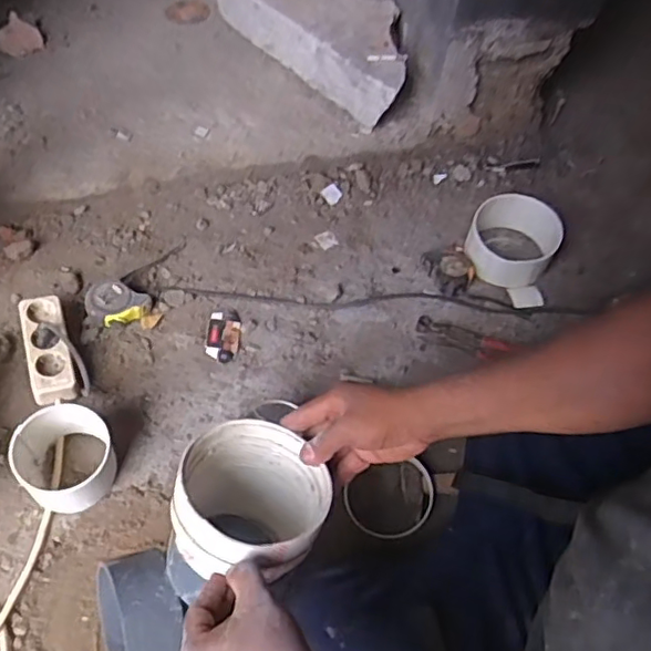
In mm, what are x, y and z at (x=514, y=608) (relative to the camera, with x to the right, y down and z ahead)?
(168, 251, 568)

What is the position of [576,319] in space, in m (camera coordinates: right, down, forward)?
(0.411, -0.010, 1.048)

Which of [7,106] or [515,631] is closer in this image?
[515,631]

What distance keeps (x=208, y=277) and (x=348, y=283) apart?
0.233 meters

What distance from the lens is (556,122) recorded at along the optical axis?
1.286 metres

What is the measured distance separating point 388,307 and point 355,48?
1.494ft

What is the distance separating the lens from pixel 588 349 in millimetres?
464

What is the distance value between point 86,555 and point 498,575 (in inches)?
20.20

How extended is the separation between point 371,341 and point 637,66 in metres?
0.986

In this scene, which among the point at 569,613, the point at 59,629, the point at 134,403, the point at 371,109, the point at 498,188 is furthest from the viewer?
the point at 498,188

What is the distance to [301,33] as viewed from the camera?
1.152 m

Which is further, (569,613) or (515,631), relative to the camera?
(515,631)

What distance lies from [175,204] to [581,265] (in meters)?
0.718

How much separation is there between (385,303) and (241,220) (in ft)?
0.992

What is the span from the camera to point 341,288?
1.067 m

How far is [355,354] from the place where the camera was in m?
0.992

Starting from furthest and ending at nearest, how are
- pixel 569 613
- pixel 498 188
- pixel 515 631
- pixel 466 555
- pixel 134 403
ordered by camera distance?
1. pixel 498 188
2. pixel 134 403
3. pixel 466 555
4. pixel 515 631
5. pixel 569 613

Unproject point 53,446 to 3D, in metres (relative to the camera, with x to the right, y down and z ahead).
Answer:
(-0.373, 0.166, 0.877)

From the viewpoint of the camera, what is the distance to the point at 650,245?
3.743 ft

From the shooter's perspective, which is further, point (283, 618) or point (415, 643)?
point (415, 643)

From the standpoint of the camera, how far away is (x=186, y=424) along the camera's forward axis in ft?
2.983

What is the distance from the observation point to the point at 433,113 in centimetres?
115.9

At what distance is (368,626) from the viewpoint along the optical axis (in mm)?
604
